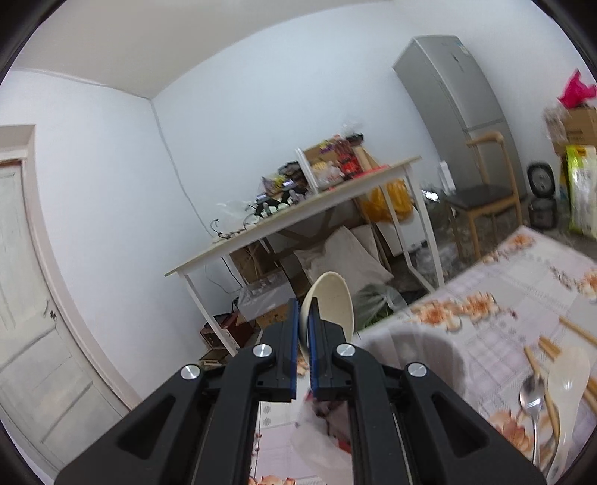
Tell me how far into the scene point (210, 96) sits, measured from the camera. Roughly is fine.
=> 1.90 meters from the camera.
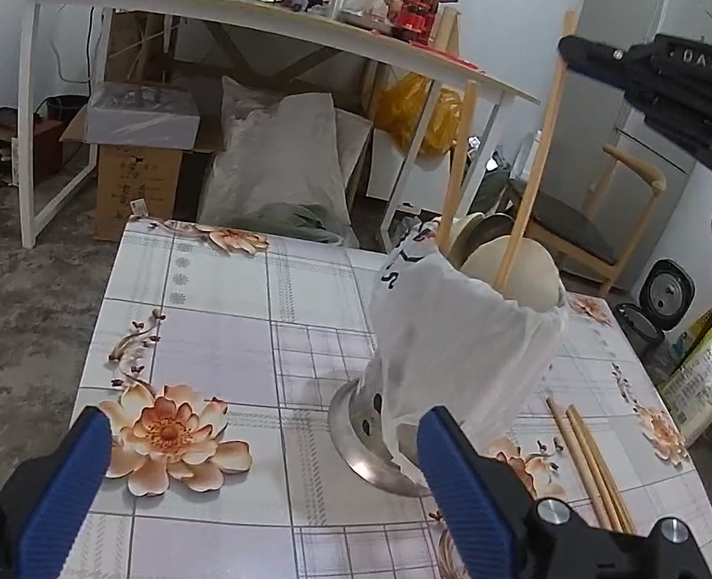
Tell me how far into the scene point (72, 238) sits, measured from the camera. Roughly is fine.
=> 1.16 meters from the camera.
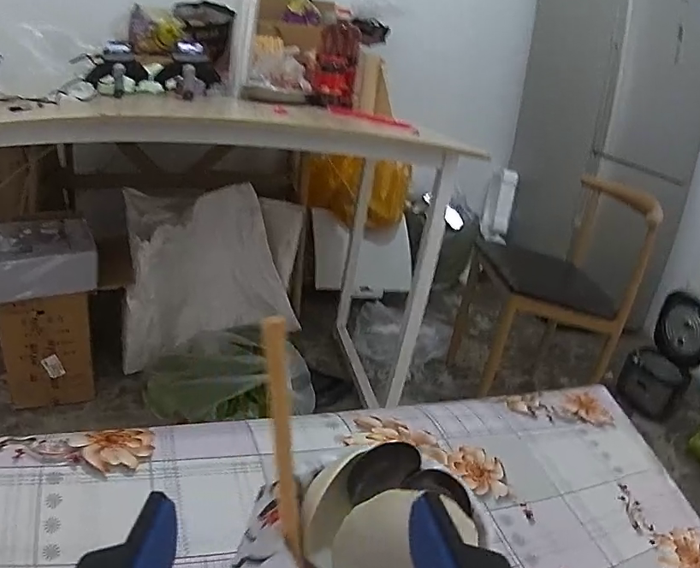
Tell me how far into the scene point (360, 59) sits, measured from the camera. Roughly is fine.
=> 1.30 meters from the camera.
